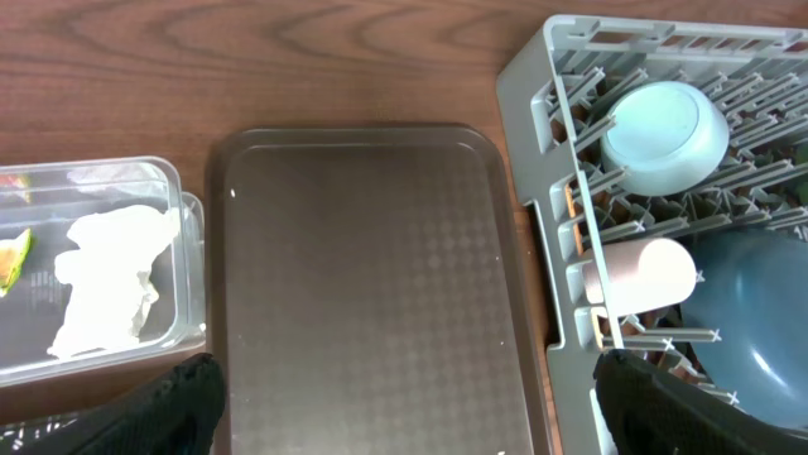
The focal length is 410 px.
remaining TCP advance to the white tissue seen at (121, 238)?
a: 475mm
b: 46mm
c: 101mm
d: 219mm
d
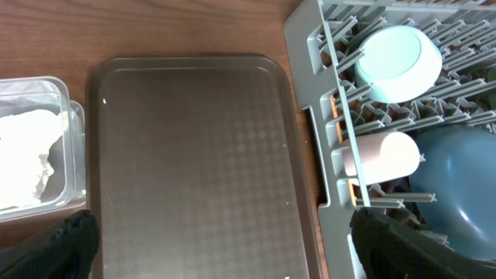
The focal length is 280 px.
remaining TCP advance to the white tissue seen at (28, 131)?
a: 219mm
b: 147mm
a
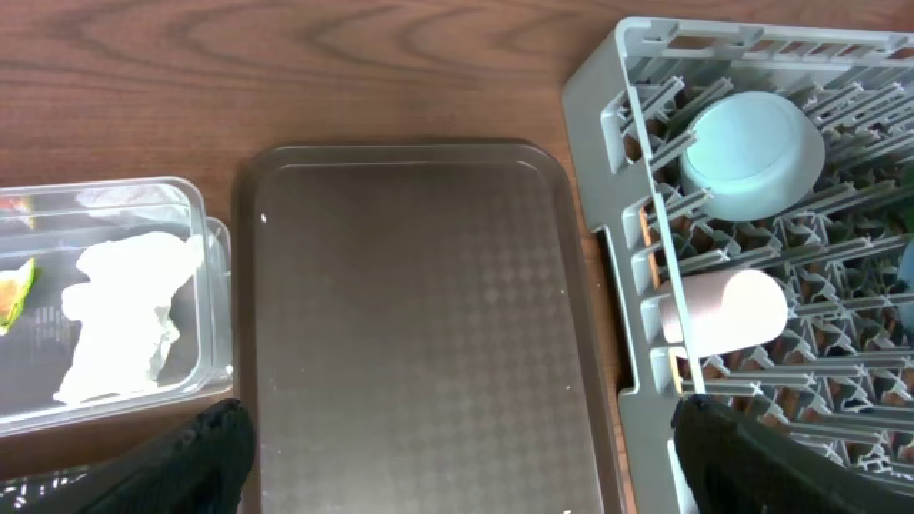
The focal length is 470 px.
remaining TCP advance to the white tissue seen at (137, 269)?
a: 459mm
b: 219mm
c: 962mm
b
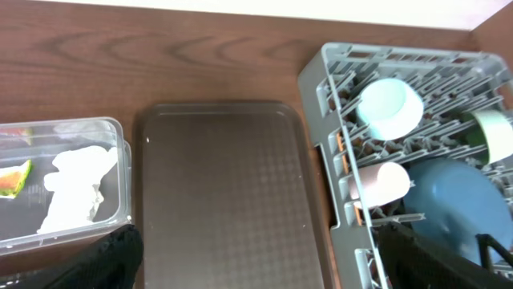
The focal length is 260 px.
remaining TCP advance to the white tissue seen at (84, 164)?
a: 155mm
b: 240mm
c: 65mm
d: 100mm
b
